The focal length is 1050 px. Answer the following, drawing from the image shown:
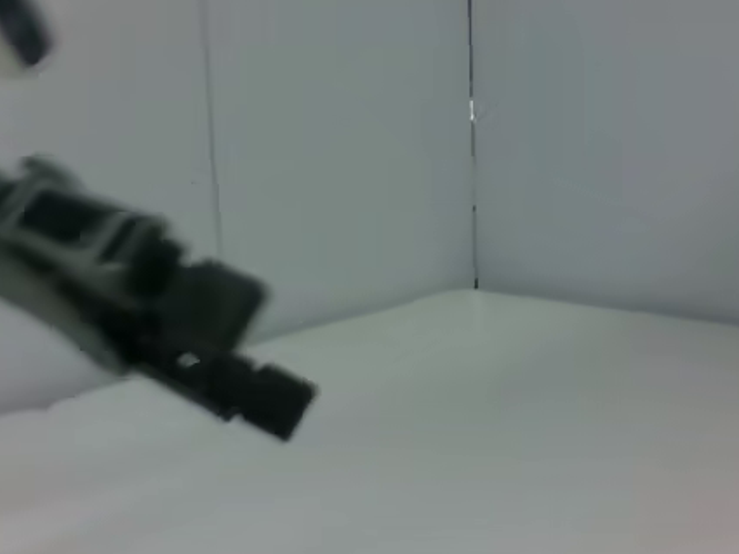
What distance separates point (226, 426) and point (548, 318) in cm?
44.7

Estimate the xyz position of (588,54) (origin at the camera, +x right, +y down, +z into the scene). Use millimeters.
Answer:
(242, -247, 1179)

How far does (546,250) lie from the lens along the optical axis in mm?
1270

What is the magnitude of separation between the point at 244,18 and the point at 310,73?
104mm

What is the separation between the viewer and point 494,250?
4.374ft

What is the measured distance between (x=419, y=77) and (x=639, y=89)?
0.257m

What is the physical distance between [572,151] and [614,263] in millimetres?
135

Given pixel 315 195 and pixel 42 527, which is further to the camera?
pixel 315 195

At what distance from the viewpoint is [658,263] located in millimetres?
1158

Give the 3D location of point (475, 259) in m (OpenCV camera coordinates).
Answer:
(0.136, -0.022, 1.359)

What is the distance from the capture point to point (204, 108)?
1.061 metres

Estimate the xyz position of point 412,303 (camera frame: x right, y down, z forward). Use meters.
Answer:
(0.052, 0.032, 1.278)

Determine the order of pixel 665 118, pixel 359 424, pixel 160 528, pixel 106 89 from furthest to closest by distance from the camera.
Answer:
pixel 665 118 → pixel 106 89 → pixel 359 424 → pixel 160 528

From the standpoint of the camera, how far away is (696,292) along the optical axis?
1131 mm

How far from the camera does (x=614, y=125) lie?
46.04 inches

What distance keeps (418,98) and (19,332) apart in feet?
1.810

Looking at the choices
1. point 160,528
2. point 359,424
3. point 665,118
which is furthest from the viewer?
point 665,118

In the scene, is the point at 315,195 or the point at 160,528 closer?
the point at 160,528

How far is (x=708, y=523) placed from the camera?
2.094ft

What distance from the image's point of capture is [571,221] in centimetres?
123.5

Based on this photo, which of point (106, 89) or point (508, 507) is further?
point (106, 89)

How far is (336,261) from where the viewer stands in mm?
1211

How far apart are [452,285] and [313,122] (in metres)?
0.309
